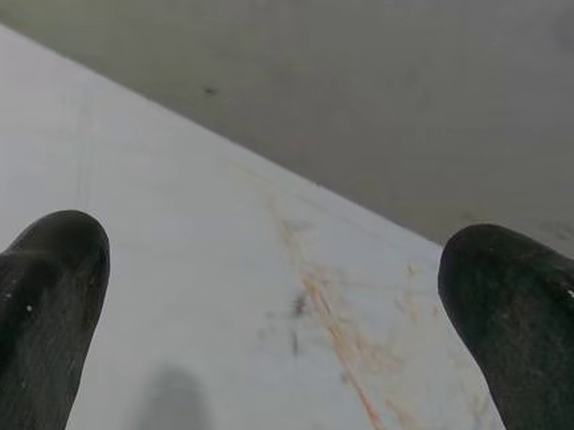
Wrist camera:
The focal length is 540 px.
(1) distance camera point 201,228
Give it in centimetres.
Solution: approximately 28.3cm
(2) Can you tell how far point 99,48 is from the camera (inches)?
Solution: approximately 31.9in
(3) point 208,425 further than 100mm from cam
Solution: yes
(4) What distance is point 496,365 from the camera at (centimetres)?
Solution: approximately 9.0cm
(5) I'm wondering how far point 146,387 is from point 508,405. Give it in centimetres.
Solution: approximately 13.3cm
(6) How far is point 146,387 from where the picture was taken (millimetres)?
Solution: approximately 186mm
